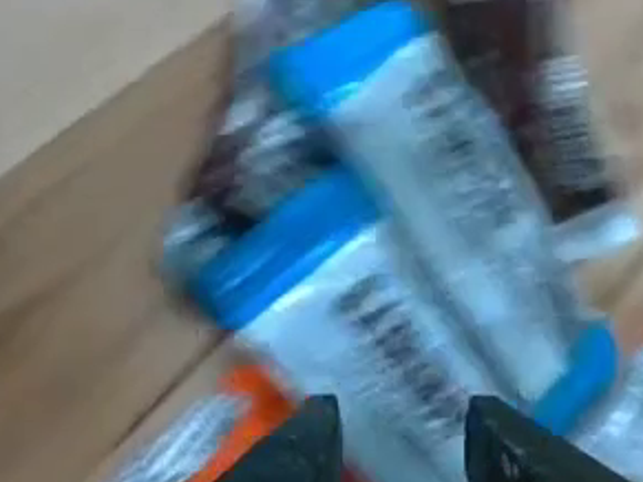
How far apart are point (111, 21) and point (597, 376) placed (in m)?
0.117

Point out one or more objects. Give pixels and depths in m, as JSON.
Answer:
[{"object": "white-blue candy", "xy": [409, 425], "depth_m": 0.117}]

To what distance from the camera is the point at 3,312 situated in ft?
0.369

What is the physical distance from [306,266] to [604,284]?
0.082m

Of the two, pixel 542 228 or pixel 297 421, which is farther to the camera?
pixel 542 228

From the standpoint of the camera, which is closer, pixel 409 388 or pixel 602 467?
pixel 602 467

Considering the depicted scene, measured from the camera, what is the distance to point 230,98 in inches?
5.11

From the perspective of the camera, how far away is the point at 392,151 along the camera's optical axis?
0.405 feet

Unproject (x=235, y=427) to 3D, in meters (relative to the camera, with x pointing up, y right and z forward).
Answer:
(-0.030, -0.014, 0.115)

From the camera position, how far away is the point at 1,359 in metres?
0.111

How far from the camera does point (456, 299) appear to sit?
0.421 ft

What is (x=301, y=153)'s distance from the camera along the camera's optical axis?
0.404 ft

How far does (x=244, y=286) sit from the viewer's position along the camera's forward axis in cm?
11.6

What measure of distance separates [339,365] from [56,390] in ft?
0.149

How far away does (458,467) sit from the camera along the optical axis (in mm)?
119

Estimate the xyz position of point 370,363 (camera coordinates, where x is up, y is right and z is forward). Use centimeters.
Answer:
(-2.0, 0.8, 11.7)

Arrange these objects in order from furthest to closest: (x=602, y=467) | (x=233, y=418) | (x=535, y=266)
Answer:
(x=535, y=266)
(x=233, y=418)
(x=602, y=467)

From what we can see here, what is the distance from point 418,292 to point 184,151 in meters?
0.048
